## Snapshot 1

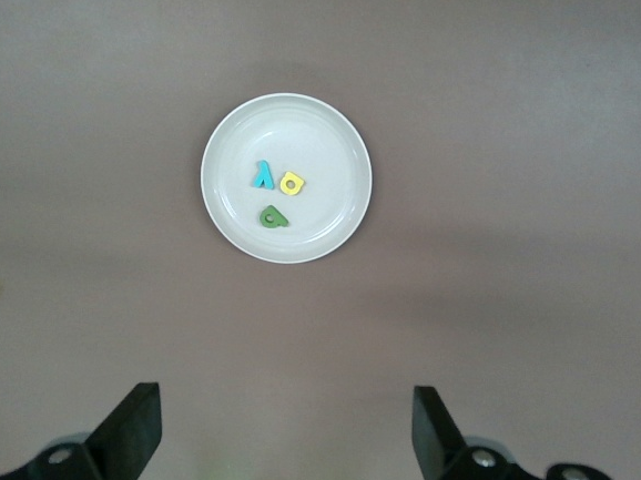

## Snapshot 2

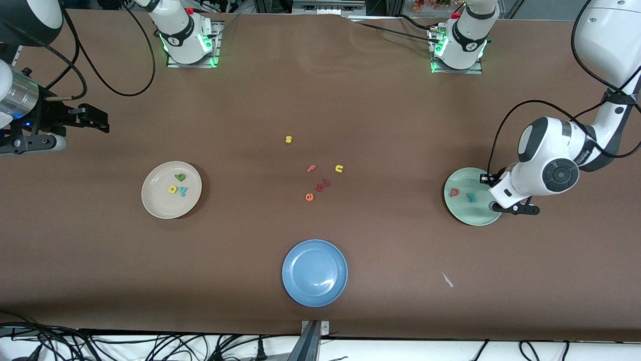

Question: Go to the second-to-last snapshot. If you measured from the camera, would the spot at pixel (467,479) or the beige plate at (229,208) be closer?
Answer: the spot at pixel (467,479)

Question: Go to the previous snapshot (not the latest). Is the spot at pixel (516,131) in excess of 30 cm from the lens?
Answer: yes

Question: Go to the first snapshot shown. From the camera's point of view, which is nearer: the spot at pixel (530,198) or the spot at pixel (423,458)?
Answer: the spot at pixel (423,458)

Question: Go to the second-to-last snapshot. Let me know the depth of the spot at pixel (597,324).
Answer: roughly 57.9 cm

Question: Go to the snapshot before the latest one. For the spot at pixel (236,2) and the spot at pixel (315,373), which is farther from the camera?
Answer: the spot at pixel (315,373)

